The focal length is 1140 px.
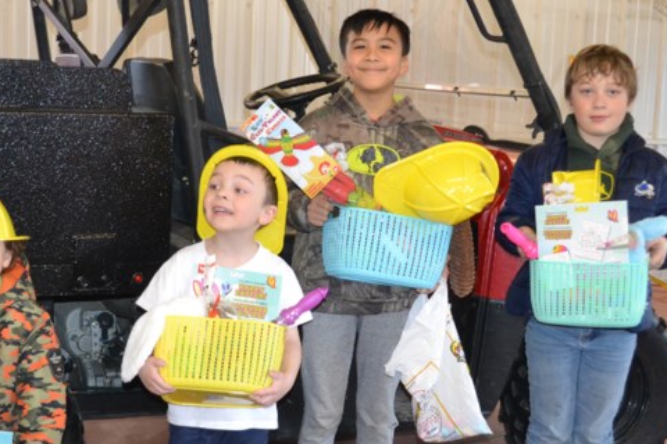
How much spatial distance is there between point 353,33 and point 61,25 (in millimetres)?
1500

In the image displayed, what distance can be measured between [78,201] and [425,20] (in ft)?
18.2

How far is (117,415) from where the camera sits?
3750mm

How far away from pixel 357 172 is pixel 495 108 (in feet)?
8.94

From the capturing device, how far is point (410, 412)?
4207 mm

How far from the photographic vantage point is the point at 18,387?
9.32ft

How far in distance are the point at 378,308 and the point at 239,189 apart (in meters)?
0.72

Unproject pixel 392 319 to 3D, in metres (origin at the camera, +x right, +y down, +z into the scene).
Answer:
(0.18, 0.30, 3.58)

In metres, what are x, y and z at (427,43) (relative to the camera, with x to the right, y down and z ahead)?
(0.67, -1.28, 8.34)

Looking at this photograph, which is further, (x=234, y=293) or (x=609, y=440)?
(x=609, y=440)

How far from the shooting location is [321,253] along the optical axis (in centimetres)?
353

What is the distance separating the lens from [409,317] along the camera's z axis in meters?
3.60

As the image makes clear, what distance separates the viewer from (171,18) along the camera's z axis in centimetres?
363

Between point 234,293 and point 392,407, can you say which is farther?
point 392,407

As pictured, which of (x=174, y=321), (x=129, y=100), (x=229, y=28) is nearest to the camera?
(x=174, y=321)

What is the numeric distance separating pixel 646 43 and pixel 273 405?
7.24m

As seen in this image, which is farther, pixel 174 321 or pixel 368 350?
pixel 368 350

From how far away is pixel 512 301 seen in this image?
12.5ft

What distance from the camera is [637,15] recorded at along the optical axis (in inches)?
377

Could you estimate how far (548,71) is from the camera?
9569mm

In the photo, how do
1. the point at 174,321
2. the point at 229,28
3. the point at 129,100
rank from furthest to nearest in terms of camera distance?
the point at 229,28 → the point at 129,100 → the point at 174,321

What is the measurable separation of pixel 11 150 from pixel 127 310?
0.88 m

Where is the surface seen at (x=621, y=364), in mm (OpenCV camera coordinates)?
(895, 446, 3678)
